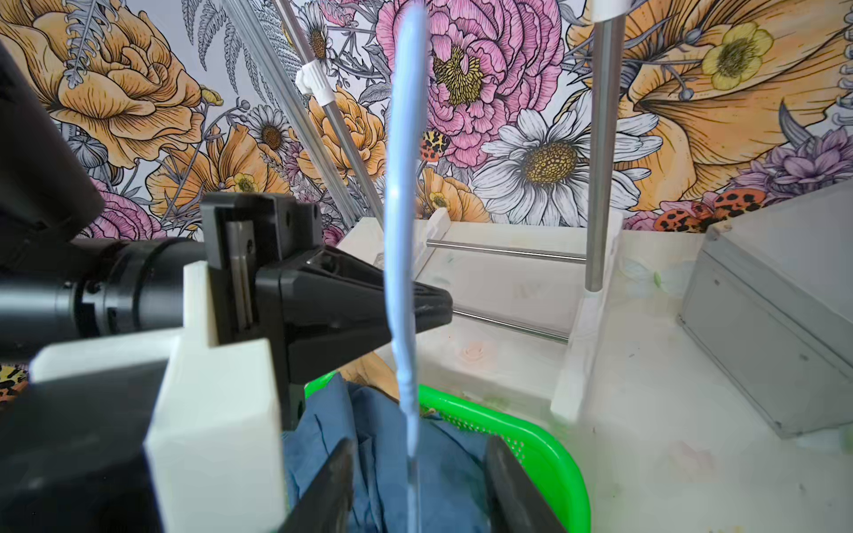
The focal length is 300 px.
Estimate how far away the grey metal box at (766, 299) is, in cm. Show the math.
Actual size: about 21.5 cm
Opposite edges: (766, 207), (766, 420)
Size in the image = 420 - 207 = 213 px
Depth = focal length * actual size / size in the image = 300 * 21.5 / 213 = 30.3 cm
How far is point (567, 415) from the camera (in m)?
0.356
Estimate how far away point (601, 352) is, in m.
0.435
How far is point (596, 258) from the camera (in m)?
0.406
